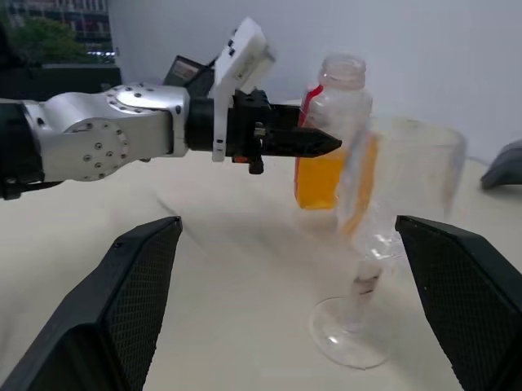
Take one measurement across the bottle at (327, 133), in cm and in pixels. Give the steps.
True size ≈ 17.2 cm
Endpoints: (303, 208), (353, 56)
Apparent size = √((353 − 303)² + (208 − 56)²) = 160 px
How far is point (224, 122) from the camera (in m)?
0.29
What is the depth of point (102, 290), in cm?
6.1
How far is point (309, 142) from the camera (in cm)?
31.2
